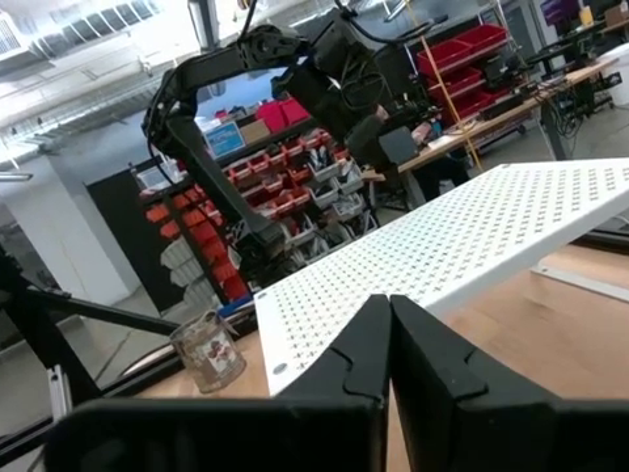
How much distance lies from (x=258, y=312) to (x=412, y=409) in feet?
1.04

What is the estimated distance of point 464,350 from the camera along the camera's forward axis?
7.1cm

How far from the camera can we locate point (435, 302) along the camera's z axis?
250 millimetres

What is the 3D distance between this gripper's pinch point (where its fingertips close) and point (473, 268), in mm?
178

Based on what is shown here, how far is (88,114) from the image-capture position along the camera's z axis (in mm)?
4488

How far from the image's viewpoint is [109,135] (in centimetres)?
475.2

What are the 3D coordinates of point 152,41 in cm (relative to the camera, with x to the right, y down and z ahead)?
(-151.1, -182.5, 405.9)

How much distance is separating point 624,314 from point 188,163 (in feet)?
2.10

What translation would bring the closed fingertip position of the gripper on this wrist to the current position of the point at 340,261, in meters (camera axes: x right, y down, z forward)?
(0.008, 0.006, 0.311)

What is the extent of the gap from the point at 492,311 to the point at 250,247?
41.6cm

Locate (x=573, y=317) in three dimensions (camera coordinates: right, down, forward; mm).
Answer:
(247, 78, 385)

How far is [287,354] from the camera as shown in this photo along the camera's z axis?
27.6 cm

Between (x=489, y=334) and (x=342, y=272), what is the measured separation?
0.576ft

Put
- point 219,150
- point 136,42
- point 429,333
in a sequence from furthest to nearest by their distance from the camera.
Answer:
point 136,42 > point 219,150 > point 429,333

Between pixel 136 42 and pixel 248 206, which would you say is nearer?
pixel 248 206

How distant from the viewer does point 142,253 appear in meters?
3.54

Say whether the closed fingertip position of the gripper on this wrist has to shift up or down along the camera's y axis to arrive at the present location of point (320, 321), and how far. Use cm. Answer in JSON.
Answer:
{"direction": "down", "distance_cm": 4.2}

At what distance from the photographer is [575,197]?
294 mm

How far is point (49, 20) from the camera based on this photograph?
3.32 meters

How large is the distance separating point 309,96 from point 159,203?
247.2 centimetres

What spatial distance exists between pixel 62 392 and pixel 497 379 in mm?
797

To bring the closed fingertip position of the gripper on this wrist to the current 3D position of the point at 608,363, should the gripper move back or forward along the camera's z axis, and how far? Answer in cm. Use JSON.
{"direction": "forward", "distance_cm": 20.7}

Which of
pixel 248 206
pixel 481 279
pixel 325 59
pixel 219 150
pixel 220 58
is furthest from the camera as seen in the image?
pixel 219 150

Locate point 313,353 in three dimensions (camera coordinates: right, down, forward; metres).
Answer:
(0.000, 0.072, 0.261)

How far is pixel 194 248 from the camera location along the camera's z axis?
287.1 centimetres

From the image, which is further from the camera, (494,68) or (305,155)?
(494,68)
